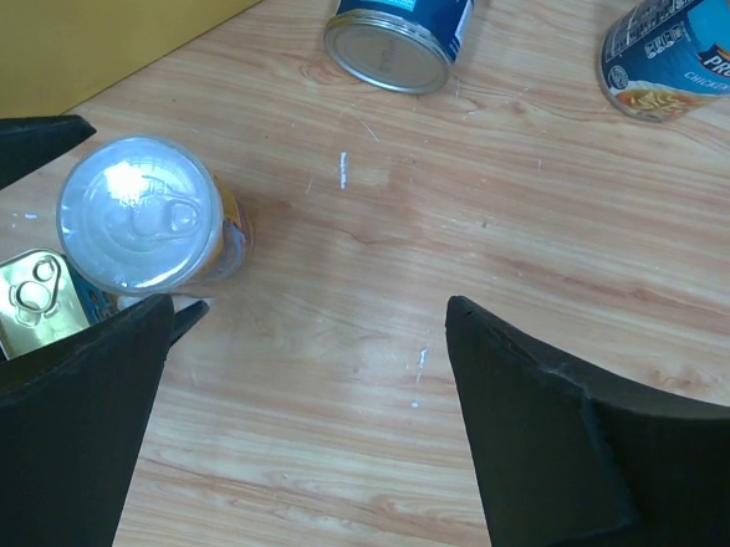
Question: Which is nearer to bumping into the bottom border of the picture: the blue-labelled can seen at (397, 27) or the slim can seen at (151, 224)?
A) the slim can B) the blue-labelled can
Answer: A) the slim can

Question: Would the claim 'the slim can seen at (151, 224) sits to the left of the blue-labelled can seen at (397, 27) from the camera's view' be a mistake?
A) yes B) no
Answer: B) no

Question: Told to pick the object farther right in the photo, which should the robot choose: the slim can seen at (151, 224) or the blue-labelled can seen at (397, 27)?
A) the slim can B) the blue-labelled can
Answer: B) the blue-labelled can

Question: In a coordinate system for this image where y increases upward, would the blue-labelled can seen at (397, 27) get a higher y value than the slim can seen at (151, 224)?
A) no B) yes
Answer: B) yes

